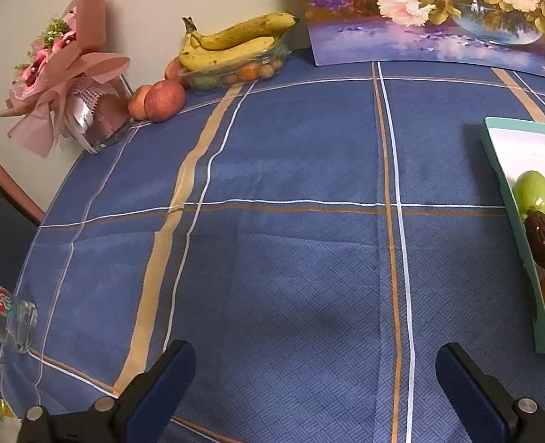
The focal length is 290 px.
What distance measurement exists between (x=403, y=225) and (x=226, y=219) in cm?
17.1

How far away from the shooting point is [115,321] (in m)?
0.27

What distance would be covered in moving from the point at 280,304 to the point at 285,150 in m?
0.18

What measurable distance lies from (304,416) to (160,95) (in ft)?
1.64

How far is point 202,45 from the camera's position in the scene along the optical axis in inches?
17.69

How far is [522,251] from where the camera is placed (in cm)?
15.8

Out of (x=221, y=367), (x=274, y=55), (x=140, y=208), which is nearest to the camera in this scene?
(x=221, y=367)

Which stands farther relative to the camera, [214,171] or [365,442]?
[214,171]

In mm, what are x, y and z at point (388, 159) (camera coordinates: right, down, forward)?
(115, -65, 273)

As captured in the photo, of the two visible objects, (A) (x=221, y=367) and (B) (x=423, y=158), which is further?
(B) (x=423, y=158)

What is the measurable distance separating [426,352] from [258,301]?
0.14m

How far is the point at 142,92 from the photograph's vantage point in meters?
0.47

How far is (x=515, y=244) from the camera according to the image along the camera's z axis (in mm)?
184

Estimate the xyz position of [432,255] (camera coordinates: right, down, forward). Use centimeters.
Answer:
(12.8, 2.6, 20.7)

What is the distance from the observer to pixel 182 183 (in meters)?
0.35

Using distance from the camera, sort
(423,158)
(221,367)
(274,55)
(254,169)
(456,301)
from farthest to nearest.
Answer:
(274,55) > (254,169) > (423,158) > (221,367) > (456,301)

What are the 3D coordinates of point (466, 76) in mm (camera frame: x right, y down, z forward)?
(272, -229, 319)

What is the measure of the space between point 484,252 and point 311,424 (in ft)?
0.64

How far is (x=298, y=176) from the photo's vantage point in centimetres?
29.5

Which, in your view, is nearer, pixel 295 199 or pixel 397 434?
pixel 397 434

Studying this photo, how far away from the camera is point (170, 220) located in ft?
1.06

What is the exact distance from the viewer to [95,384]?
23.6cm

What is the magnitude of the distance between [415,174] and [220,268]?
8.11 inches
